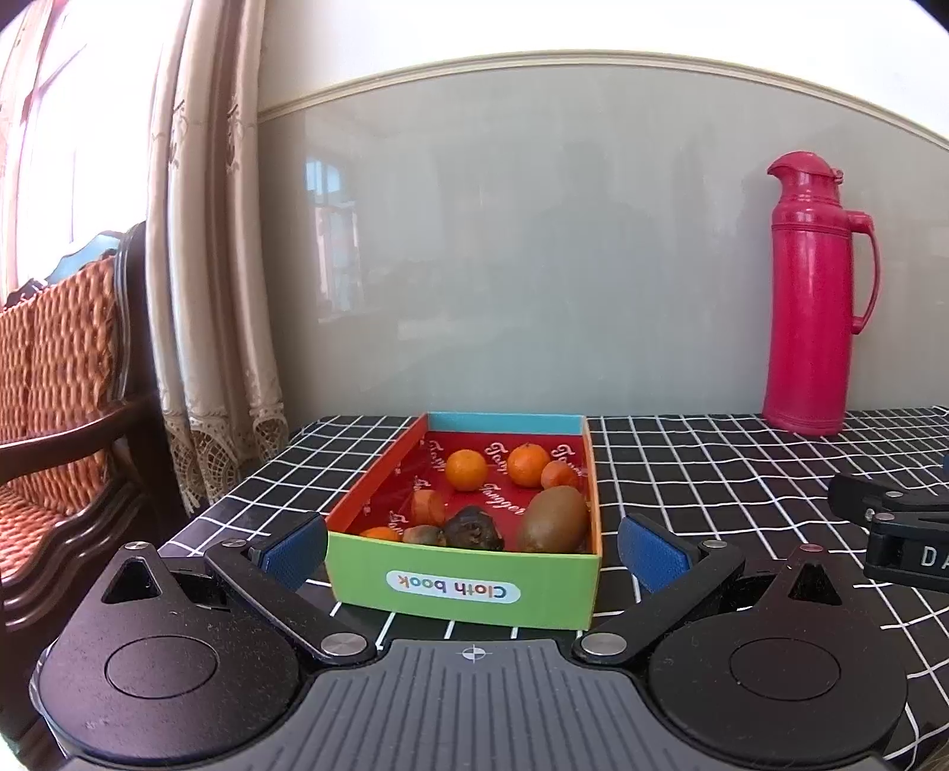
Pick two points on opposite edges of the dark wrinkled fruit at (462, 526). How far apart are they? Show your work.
Real span ≈ 3.7 cm
Edges: (444, 525), (496, 529)
Span in the image = √((496 − 444)² + (529 − 525)²) = 52 px
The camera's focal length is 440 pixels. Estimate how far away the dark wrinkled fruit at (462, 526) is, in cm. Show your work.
Distance from the camera = focal length × real span / span in the image = 440 × 3.7 / 52 = 31.3 cm
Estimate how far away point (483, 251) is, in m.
0.613
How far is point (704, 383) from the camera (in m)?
0.602
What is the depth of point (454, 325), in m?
0.651
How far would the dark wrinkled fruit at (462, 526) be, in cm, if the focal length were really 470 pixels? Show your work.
Distance from the camera = focal length × real span / span in the image = 470 × 3.7 / 52 = 33.4 cm
